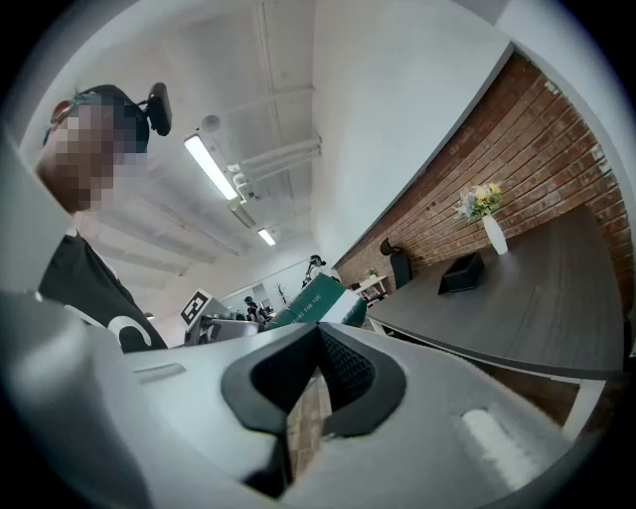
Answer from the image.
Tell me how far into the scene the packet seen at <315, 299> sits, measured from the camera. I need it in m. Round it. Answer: 0.16
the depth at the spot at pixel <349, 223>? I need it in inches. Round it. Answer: 89
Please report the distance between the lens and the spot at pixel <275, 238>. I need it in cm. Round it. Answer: 475
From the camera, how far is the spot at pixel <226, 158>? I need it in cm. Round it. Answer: 183
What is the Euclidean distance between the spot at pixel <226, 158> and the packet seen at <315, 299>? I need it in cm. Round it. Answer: 261
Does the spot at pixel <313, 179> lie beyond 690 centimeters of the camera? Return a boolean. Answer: False
